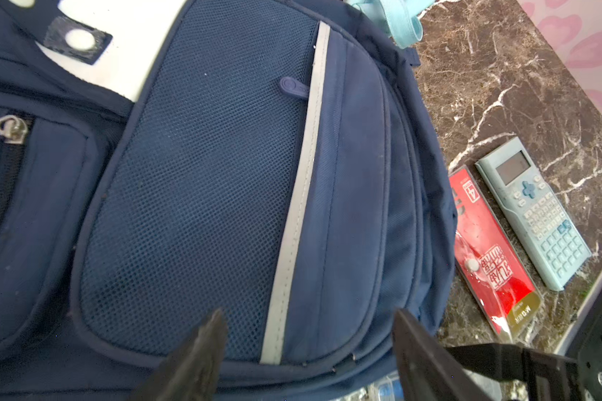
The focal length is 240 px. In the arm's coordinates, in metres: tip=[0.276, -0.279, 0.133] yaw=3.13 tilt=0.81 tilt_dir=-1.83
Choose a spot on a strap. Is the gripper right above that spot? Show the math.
Strap: pixel (273, 338)
Going straight down, the gripper lands at: (294, 315)
Offset right in the image ≈ -0.009 m
Offset up in the image ≈ -0.008 m
Image right, in the arm's axes = (cos(yaw), sin(yaw)) = (cos(3.13), sin(3.13)) = (-1.000, 0.012)
Image up, in the arm's axes = (-sin(yaw), cos(yaw)) = (-0.012, -1.000)
Move = offset right * image right + offset up * image up = -0.009 * (-1.000, 0.012) + (-0.008) * (-0.012, -1.000) = (0.009, 0.008) m
Goal = tip + move = (0.276, -0.279) + (0.009, 0.008) = (0.285, -0.271) m
Length of the move = sqrt(0.009^2 + 0.008^2) = 0.012 m
Lined up (within 0.02 m)? 0.012 < 0.02, so yes
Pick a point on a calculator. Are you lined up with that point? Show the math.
Calculator: pixel (550, 239)
Going straight down, the gripper lands at: (294, 315)
Offset right in the image ≈ 0.334 m
Offset up in the image ≈ 0.049 m
Image right, in the arm's axes = (cos(yaw), sin(yaw)) = (cos(3.13), sin(3.13)) = (-1.000, 0.012)
Image up, in the arm's axes = (-sin(yaw), cos(yaw)) = (-0.012, -1.000)
Move = offset right * image right + offset up * image up = 0.334 * (-1.000, 0.012) + 0.049 * (-0.012, -1.000) = (-0.335, -0.045) m
Goal = tip + move = (0.276, -0.279) + (-0.335, -0.045) = (-0.059, -0.324) m
Length of the move = sqrt((-0.335)^2 + (-0.045)^2) = 0.338 m
Lined up (within 0.02 m)? 0.338 >= 0.02, so no
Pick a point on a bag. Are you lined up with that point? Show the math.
Bag: pixel (271, 207)
Going straight down, the gripper lands at: (294, 315)
Offset right in the image ≈ -0.011 m
Offset up in the image ≈ 0.050 m
Image right, in the arm's axes = (cos(yaw), sin(yaw)) = (cos(3.13), sin(3.13)) = (-1.000, 0.012)
Image up, in the arm's axes = (-sin(yaw), cos(yaw)) = (-0.012, -1.000)
Move = offset right * image right + offset up * image up = -0.011 * (-1.000, 0.012) + 0.050 * (-0.012, -1.000) = (0.010, -0.050) m
Goal = tip + move = (0.276, -0.279) + (0.010, -0.050) = (0.286, -0.329) m
Length of the move = sqrt(0.010^2 + (-0.050)^2) = 0.051 m
Lined up (within 0.02 m)? 0.051 >= 0.02, so no
